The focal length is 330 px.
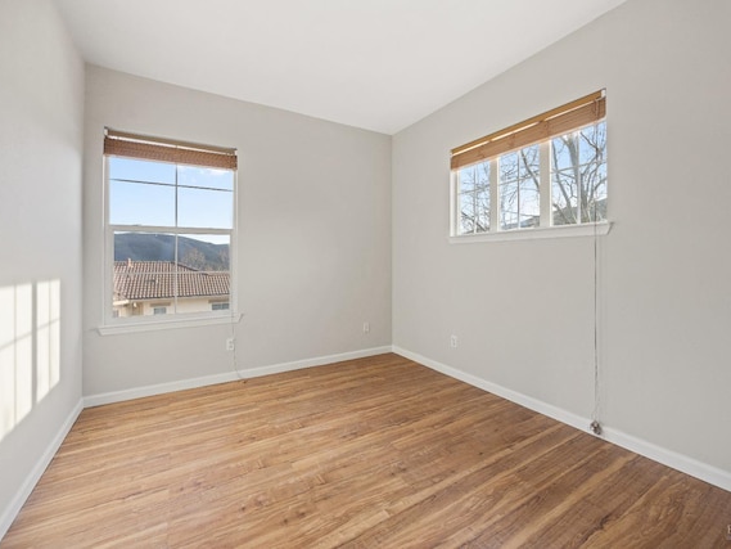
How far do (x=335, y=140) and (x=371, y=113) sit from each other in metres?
0.51

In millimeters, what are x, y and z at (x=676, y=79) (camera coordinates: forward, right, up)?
(1883, 1773, 1114)

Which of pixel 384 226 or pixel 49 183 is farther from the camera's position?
pixel 384 226

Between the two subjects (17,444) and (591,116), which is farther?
(591,116)

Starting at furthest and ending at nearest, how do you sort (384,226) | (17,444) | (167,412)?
(384,226) → (167,412) → (17,444)

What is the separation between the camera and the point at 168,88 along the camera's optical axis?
114 inches

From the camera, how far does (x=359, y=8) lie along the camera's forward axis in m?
2.12

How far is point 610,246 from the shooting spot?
2.15m

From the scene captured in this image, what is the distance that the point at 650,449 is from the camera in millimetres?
1984

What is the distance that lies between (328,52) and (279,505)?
3.02 metres

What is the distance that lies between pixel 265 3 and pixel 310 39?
1.32ft

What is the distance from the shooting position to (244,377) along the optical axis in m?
3.29

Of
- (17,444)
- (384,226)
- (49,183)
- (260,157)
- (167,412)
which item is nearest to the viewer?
(17,444)

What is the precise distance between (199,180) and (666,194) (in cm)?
357

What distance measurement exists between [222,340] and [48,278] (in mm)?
1516

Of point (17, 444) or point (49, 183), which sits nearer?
point (17, 444)

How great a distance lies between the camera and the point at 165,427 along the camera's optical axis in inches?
91.5

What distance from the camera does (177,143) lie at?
2960mm

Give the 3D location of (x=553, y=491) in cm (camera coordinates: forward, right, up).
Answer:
(169, 97, -112)

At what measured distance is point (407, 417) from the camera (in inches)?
98.5

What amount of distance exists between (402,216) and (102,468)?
3495 millimetres

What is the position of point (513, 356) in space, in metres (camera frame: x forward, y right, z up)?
(2.79, 1.26, -0.70)

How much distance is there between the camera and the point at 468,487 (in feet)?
5.64
